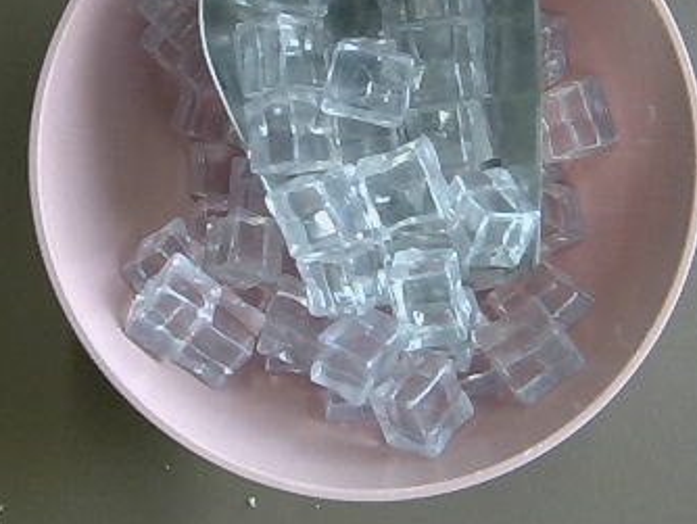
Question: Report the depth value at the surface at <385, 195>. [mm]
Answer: 292 millimetres

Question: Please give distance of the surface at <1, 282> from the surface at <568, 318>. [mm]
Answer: 213 millimetres

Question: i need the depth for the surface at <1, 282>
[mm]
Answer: 372 millimetres

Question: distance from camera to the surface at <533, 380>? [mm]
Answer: 313 millimetres

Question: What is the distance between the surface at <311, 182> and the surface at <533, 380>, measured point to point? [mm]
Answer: 93 millimetres

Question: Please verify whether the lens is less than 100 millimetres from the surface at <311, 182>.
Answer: nope

